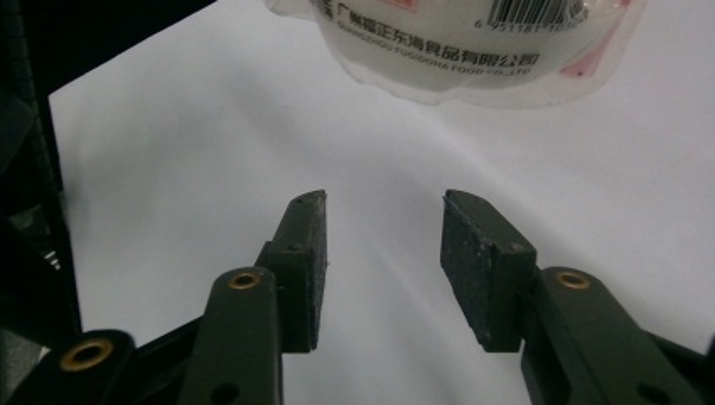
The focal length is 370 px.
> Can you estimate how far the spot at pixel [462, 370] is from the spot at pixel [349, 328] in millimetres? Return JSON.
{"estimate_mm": 49}
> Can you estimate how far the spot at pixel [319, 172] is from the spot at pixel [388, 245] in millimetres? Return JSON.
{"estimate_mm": 62}
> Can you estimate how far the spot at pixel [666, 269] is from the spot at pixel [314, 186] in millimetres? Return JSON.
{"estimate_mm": 163}
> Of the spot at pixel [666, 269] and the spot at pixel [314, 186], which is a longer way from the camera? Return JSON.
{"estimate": "spot at pixel [314, 186]"}
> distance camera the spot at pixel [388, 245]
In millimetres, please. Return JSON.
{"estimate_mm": 178}
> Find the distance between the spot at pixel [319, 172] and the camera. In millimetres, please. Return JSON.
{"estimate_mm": 210}
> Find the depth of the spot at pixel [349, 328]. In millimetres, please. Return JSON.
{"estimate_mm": 162}
